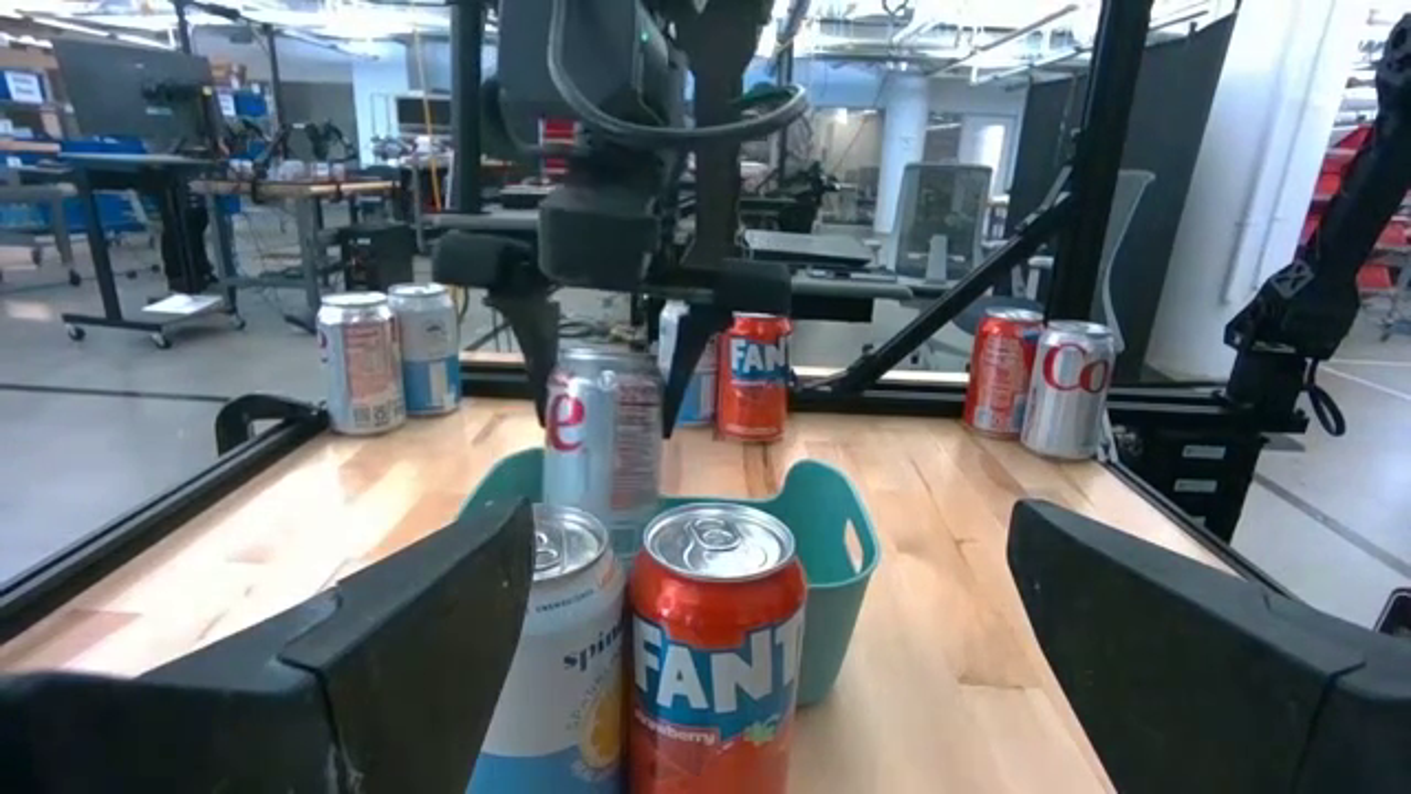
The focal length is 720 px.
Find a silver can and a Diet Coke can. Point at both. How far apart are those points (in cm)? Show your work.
Silver can: at (1074, 356), depth ≈ 63.5 cm
Diet Coke can: at (605, 382), depth ≈ 31.7 cm
Gap in the image plane ≈ 37.3 cm
Depth gap = 63.5 − 31.7 = 31.8 cm
Total distance = √(gap in the image plane² + depth gap²) = √(37.3² + 31.8²) = 49.0 cm
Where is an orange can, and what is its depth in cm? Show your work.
Pixel: (717, 572)
Edge pixels: (632, 647), (801, 651)
Apparent size = √((801 − 632)² + (651 − 647)²) = 169 px
Real size ≈ 5.7 cm
Depth = focal length × real size / apparent size = 720 × 5.7 / 169 = 24.3 cm
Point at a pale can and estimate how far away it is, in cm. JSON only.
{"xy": [552, 750], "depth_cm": 23.6}
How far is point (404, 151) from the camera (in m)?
4.752
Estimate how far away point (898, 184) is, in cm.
446.6
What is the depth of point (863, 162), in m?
4.453
